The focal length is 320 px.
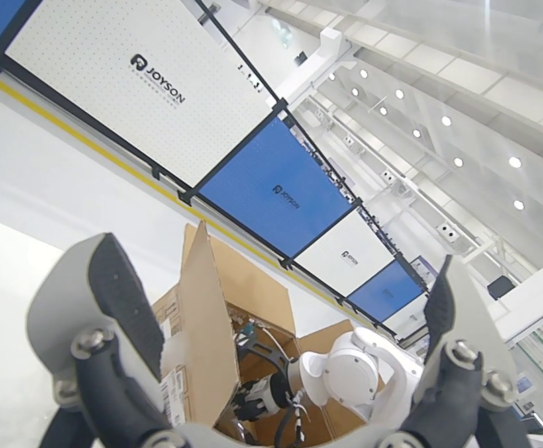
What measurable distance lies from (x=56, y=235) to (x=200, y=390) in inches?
56.91

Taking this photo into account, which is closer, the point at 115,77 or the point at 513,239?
the point at 115,77

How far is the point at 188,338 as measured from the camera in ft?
1.295

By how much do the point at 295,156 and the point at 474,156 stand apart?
639.4cm

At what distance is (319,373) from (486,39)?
25.521 feet

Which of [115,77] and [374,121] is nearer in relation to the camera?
[115,77]

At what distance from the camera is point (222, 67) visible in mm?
2315

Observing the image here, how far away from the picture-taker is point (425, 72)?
692.8cm

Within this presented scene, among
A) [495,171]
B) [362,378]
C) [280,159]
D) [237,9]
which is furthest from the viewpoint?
[237,9]

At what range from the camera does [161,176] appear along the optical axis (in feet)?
9.080

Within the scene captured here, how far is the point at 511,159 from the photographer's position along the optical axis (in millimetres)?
6556

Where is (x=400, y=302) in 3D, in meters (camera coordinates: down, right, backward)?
(1.342, 2.205, -5.321)

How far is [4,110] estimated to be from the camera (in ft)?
5.789

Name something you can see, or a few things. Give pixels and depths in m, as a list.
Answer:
- box [206, 318]: 0.374 m

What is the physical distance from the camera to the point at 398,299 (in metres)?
5.249

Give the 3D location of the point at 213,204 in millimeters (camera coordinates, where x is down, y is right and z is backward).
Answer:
(-180, -532, -3023)

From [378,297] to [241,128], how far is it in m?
3.627

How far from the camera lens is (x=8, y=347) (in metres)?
0.386
